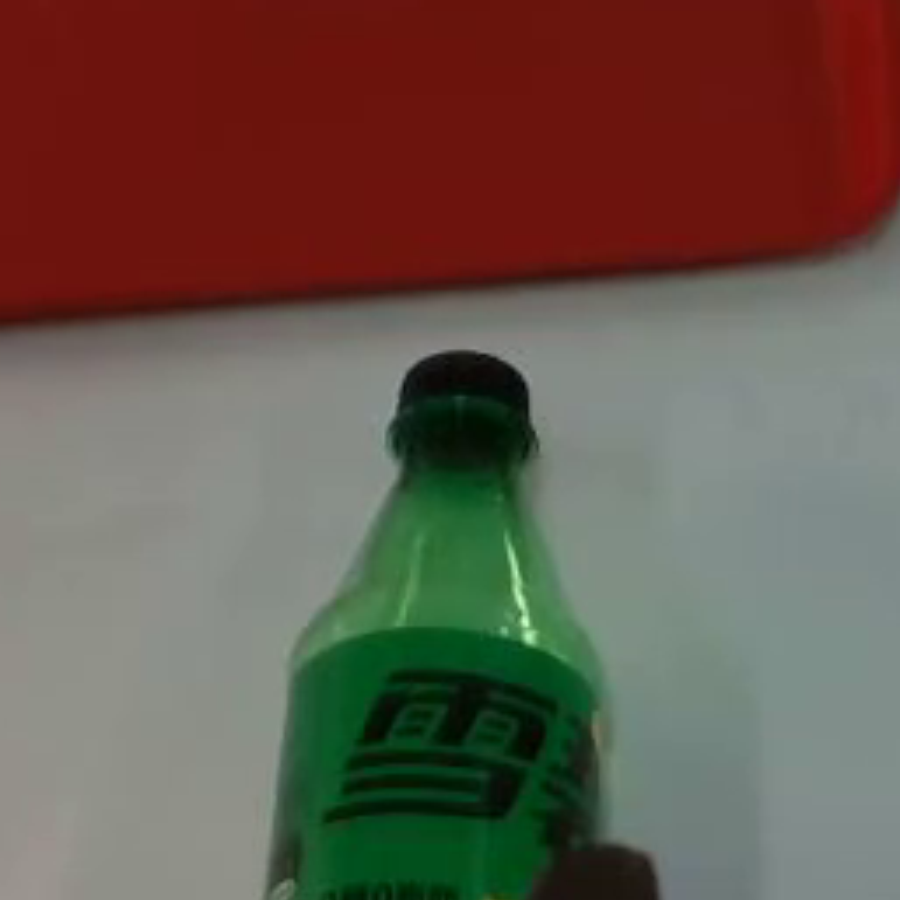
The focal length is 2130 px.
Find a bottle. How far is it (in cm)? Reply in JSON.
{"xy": [442, 740], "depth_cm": 37.8}
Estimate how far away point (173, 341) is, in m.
0.522
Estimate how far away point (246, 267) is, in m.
0.531
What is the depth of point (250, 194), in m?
0.548
